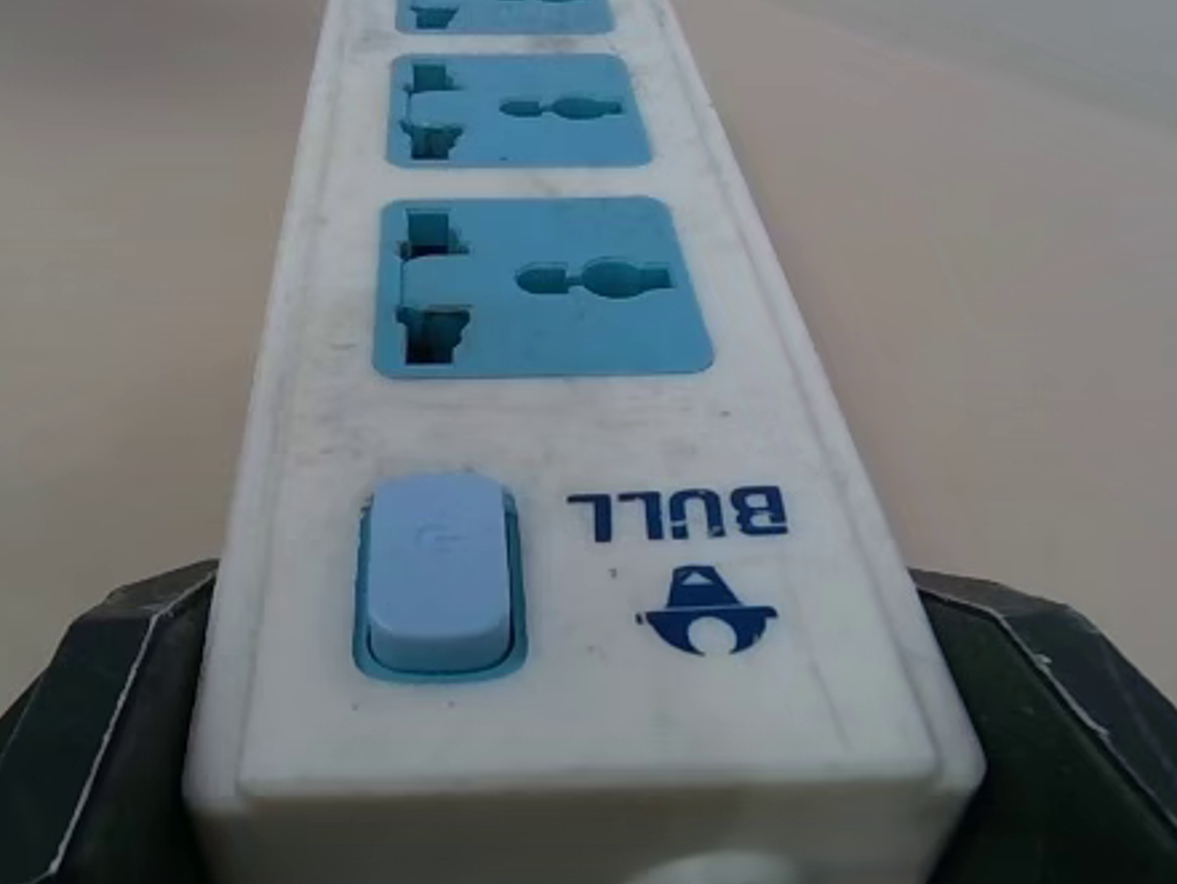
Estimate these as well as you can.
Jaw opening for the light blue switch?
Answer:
1.0 centimeters
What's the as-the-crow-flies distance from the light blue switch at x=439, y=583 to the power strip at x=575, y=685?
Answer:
1.2 centimeters
